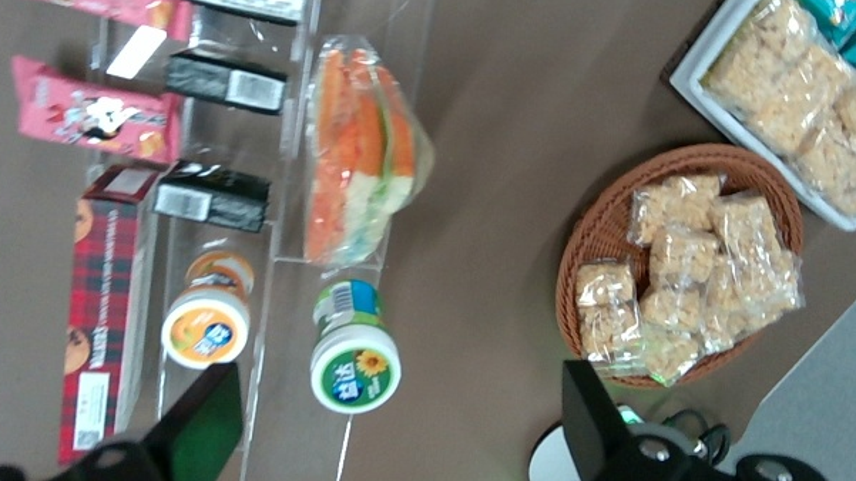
Q1. With the origin at the green-lidded jar seen at column 355, row 363 and x increasing to the left in the image, is the orange-lidded jar seen at column 205, row 326's x coordinate negative or positive?
A1. positive

Q2. After a horizontal flip of the image, would the green-lidded jar seen at column 355, row 363 sit on the left side of the orange-lidded jar seen at column 205, row 326?
A2. yes

